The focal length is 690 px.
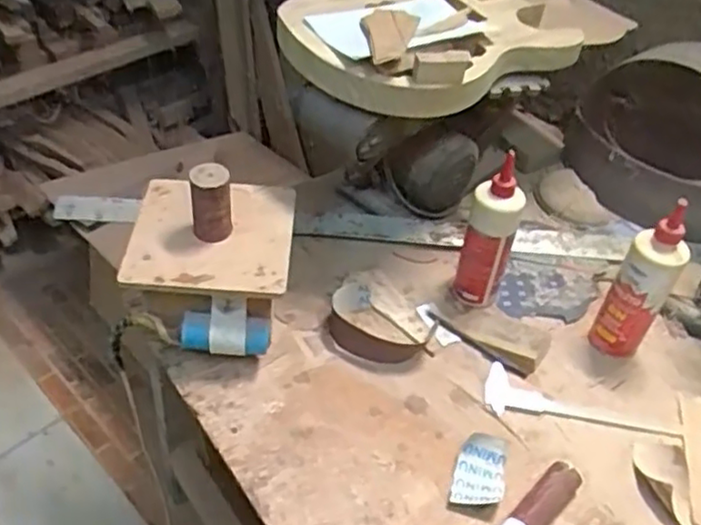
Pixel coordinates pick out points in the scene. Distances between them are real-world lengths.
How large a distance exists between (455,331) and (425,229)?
0.21 meters

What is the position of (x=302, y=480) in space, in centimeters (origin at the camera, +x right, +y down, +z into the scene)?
(-5.5, 24.9, 78.5)

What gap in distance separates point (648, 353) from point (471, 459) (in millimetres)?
325

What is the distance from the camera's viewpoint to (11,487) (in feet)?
4.84

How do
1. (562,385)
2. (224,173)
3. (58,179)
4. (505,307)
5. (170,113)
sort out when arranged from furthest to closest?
(170,113) → (58,179) → (505,307) → (562,385) → (224,173)

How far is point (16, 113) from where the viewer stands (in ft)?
5.38

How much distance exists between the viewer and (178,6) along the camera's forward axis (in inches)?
69.62

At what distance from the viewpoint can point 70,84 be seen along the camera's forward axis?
170.6cm

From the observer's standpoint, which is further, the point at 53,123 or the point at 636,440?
the point at 53,123

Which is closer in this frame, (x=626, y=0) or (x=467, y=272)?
(x=467, y=272)

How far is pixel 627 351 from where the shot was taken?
0.95 meters

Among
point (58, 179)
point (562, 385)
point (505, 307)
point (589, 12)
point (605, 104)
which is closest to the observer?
point (562, 385)

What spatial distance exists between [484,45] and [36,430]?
1309 millimetres

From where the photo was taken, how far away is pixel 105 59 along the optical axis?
5.735ft

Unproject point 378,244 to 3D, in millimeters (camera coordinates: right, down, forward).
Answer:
(45, -28, 1091)

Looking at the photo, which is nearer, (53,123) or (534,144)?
(534,144)

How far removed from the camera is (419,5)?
0.96m

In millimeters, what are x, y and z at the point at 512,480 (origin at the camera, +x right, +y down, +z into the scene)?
(187, 253, 802)

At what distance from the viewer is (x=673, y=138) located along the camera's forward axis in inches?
50.40

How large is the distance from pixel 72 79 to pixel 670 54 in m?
1.34

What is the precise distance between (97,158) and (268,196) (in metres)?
1.10

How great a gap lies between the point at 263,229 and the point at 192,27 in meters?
1.25

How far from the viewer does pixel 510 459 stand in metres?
0.82
